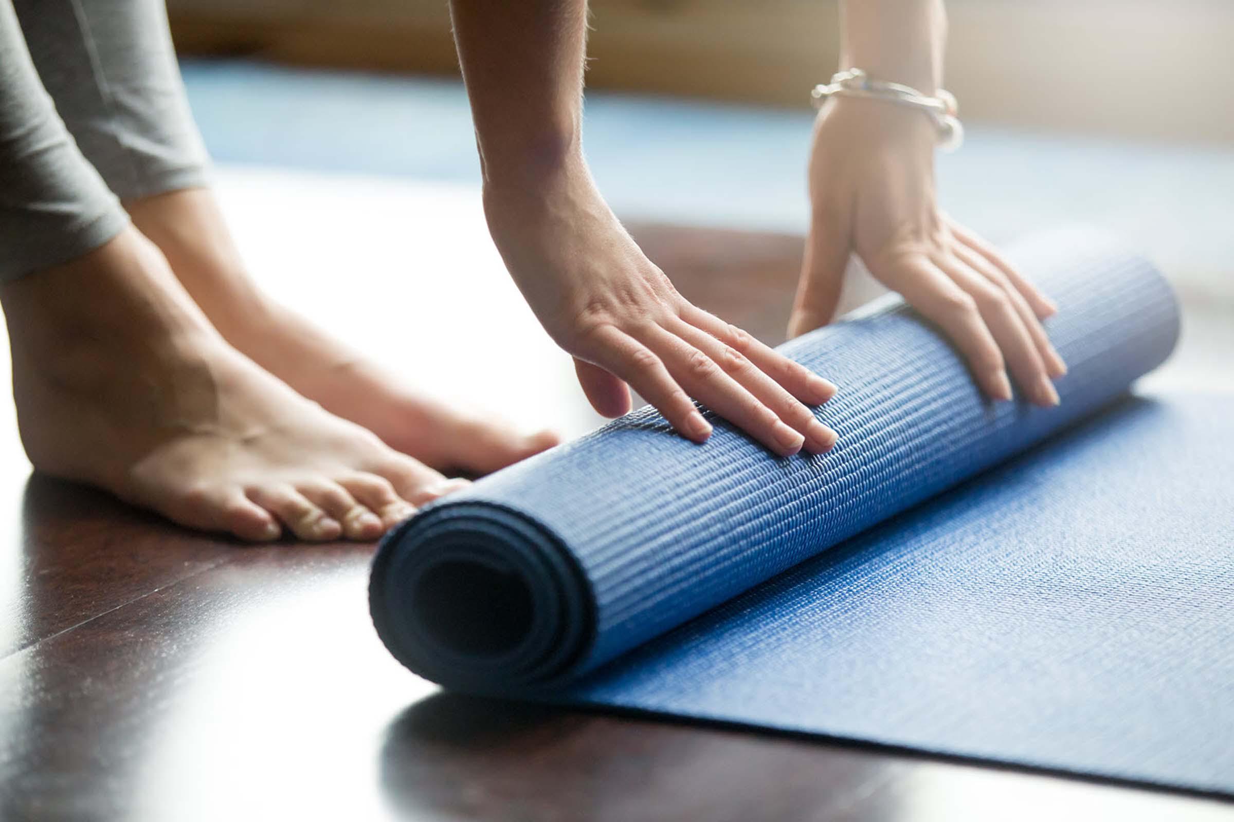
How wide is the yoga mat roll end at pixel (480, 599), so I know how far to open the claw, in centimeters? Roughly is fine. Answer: About 8 cm.
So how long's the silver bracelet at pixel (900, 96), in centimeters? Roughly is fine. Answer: About 7 cm.
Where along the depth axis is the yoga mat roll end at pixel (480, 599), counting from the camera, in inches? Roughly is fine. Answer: About 35 in.
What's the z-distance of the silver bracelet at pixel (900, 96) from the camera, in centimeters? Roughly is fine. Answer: About 109 cm.
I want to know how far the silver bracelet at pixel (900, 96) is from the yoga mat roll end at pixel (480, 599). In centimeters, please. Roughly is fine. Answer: About 34 cm.
